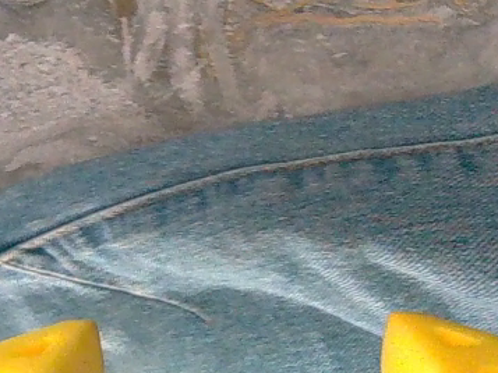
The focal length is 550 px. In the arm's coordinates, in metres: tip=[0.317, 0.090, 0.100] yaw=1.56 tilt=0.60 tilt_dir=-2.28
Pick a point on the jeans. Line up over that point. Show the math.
Jeans: at (328, 251)
Going straight down, the gripper lands at: (348, 248)
Error right in the image: about -0.006 m
Error up in the image: about -0.001 m
Image right, in the arm's axes = (cos(yaw), sin(yaw)) = (cos(1.56), sin(1.56)) = (0.011, 1.000)
Image up, in the arm's axes = (-sin(yaw), cos(yaw)) = (-1.000, 0.011)
Move = error right * image right + error up * image up = -0.006 * (0.011, 1.000) + (-0.001) * (-1.000, 0.011) = (0.001, -0.006) m
New position = tip + move = (0.317, 0.090) + (0.001, -0.006) = (0.318, 0.084) m
Distance to move = sqrt(0.001^2 + (-0.006)^2) = 0.006 m
Lined up already (within 0.02 m)? 0.006 < 0.02, so yes
